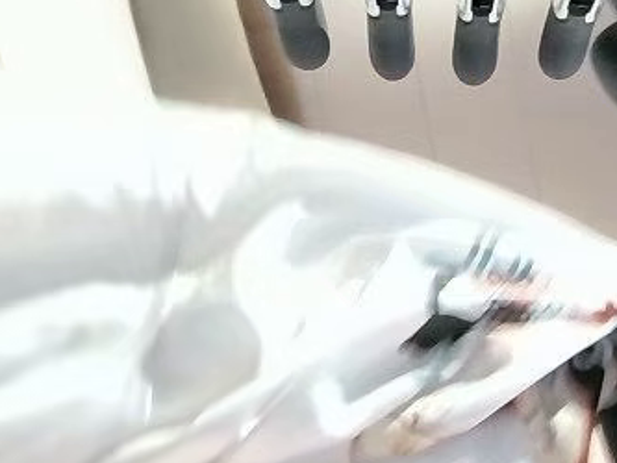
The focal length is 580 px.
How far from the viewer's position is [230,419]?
141mm

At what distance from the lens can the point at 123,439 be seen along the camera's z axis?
5.54 inches

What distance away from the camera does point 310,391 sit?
0.470 feet

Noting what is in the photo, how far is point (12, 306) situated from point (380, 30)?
122 millimetres

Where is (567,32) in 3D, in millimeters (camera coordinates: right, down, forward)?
(61, -47, 126)

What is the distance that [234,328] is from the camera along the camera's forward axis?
149 mm

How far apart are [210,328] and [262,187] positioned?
0.038 m

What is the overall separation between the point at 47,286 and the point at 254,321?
49 millimetres

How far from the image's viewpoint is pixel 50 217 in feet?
0.519

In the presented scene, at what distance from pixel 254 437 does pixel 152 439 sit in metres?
0.022

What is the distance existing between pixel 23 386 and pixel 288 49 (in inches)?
3.99

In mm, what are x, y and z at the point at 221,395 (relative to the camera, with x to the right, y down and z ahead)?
(-19, 37, 142)

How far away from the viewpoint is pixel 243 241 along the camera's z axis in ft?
0.517

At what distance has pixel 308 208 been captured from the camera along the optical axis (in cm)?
15.8

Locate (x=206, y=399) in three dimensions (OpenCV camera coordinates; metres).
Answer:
(-0.022, 0.038, 0.142)

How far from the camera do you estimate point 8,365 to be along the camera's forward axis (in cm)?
14.3

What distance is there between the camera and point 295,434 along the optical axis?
142mm

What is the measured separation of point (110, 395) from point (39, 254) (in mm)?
39
